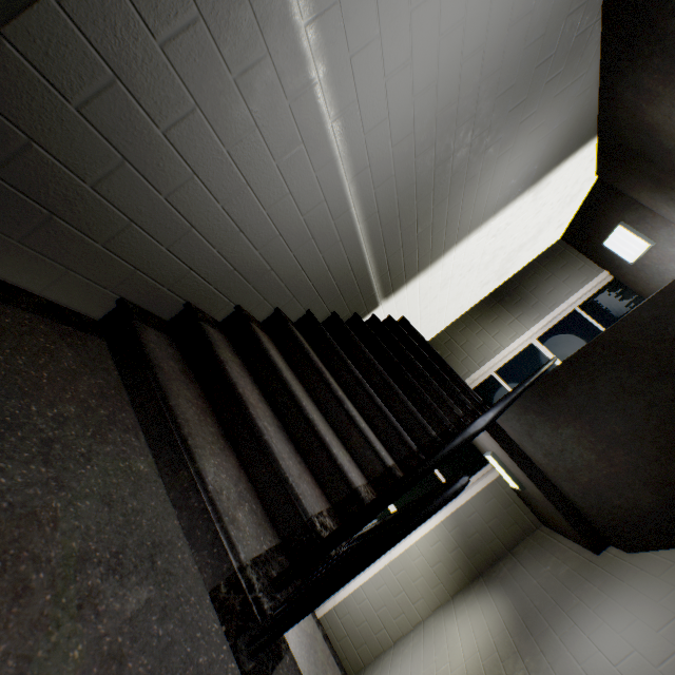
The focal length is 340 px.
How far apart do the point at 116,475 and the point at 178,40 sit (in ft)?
4.78

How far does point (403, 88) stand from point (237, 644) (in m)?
2.47

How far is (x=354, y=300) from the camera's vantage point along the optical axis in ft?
10.3

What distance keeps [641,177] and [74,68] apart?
4986 millimetres

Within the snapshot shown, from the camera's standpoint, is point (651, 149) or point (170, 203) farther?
point (651, 149)

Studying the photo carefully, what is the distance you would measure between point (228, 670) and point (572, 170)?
513 cm

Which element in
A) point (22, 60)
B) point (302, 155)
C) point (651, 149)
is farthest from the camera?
point (651, 149)

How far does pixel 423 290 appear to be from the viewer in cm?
398

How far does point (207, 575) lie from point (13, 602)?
588mm

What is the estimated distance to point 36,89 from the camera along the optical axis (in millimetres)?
992

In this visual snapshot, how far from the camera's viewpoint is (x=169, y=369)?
1591mm

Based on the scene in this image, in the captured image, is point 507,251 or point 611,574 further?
point 507,251

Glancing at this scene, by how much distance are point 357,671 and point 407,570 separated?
4.71 feet

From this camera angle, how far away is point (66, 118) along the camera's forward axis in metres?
1.08

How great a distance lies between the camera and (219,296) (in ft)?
6.81

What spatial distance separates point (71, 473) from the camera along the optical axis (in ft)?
3.34

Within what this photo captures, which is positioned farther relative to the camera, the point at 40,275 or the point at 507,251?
the point at 507,251

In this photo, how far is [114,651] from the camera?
2.65 ft

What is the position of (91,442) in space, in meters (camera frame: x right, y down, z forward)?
(-0.84, 0.36, 1.16)

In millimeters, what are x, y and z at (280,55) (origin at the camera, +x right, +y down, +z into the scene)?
(-221, -1083, 1296)

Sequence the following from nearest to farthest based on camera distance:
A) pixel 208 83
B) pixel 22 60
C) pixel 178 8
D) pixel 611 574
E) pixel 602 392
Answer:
pixel 22 60 < pixel 178 8 < pixel 208 83 < pixel 602 392 < pixel 611 574

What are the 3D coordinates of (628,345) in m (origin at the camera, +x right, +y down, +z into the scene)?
(2.01, 0.05, 2.33)

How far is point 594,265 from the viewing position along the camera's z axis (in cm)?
561
